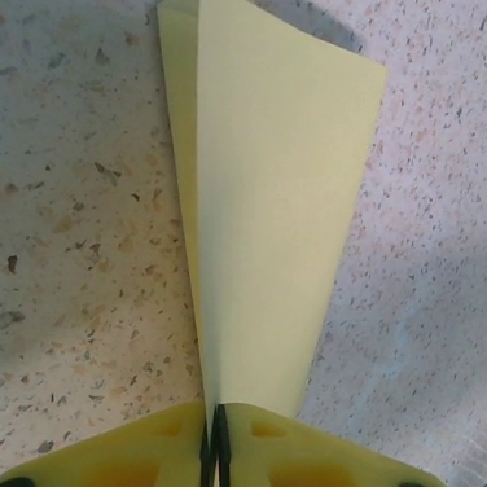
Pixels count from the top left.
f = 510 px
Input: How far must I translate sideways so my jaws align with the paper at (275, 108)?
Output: Lining my fingers up with the paper at (275, 108) takes a sideways move of 1.4 cm right.
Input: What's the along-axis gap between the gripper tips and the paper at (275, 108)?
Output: The forward offset of the paper at (275, 108) from the gripper's fingertips along the gripper's pointing direction is 5.9 cm.
